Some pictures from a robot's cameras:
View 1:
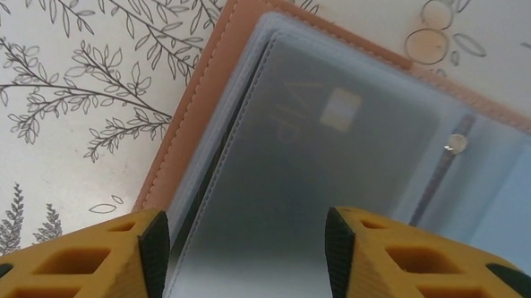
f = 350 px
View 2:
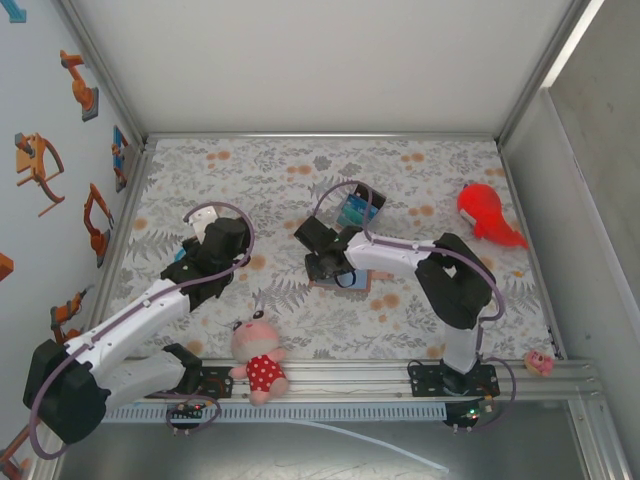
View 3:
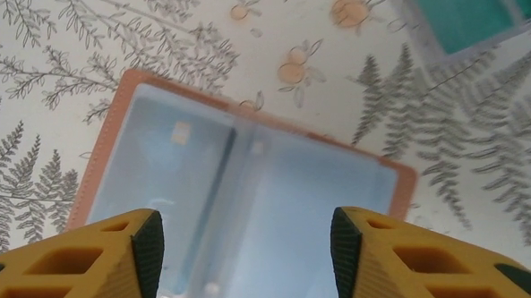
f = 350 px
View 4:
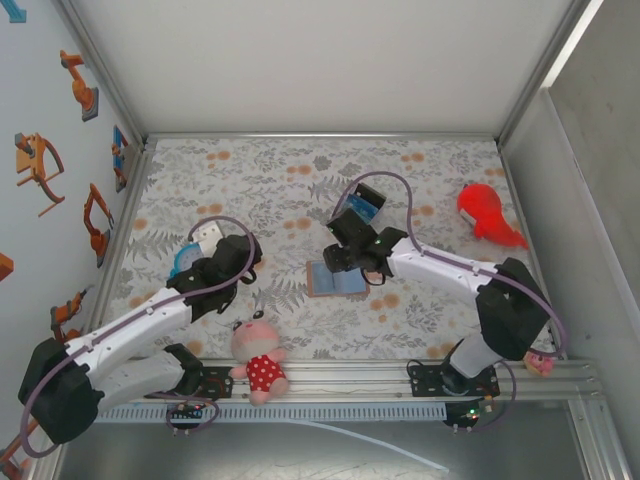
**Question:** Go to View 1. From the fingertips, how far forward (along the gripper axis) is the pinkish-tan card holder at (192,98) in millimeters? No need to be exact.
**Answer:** 32 mm

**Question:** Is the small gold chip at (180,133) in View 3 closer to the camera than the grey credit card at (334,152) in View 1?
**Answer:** no

